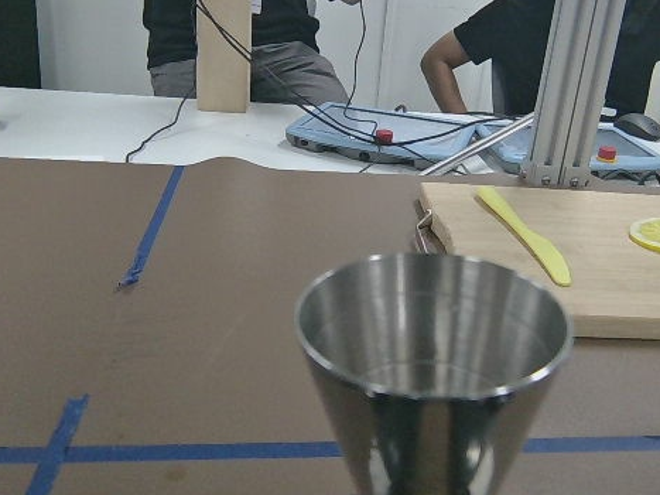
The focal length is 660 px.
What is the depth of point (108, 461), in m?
0.304
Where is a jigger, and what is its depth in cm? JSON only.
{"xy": [434, 351], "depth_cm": 21.2}
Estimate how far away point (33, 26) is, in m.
2.223
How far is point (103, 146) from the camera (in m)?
1.015
